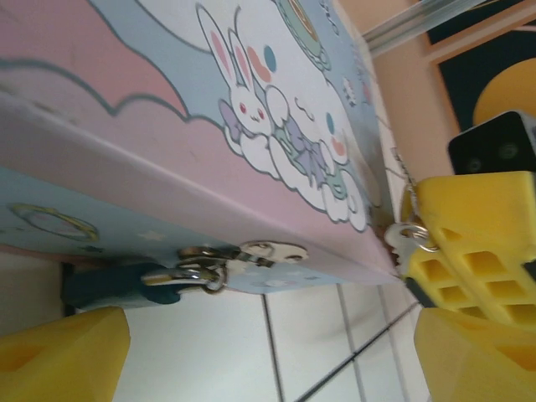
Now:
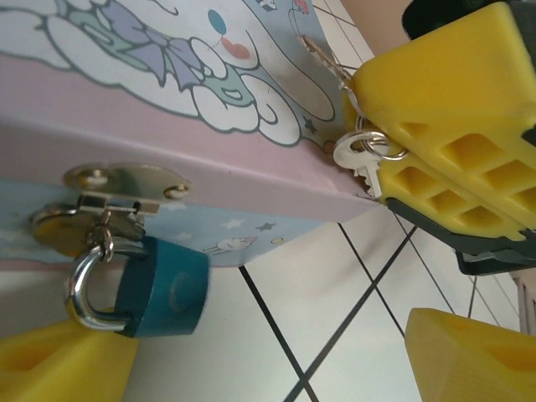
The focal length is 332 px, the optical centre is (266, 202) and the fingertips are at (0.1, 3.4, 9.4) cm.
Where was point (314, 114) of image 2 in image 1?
[372, 202]
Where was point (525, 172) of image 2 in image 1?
[517, 291]
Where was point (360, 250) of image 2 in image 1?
[350, 317]
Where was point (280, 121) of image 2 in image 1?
[358, 210]
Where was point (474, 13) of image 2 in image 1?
[509, 172]
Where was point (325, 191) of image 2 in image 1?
[376, 268]
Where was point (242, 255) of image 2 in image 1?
[271, 289]
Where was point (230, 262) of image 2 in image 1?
[258, 291]
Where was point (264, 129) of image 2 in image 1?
[351, 218]
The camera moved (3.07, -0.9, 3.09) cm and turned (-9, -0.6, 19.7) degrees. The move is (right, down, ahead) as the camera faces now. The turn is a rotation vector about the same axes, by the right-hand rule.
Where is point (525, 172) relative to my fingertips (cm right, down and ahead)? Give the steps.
Same point in image 1: (517, 291)
Lens distortion: too large to triangulate
Depth ≈ 7.8 cm
Right of the camera = (x - centre x) · depth / focal length = (525 - 266) · 7.8 / 332 = 6.1 cm
Down from the camera = (y - centre y) · depth / focal length = (172 - 202) · 7.8 / 332 = -0.7 cm
From the fingertips = (right, down, depth) - fingertips = (6.1, -0.7, 7.8) - (0.1, 3.4, 9.4) = (6.0, -4.1, -1.6) cm
Would the fingertips close on that exact spot? no
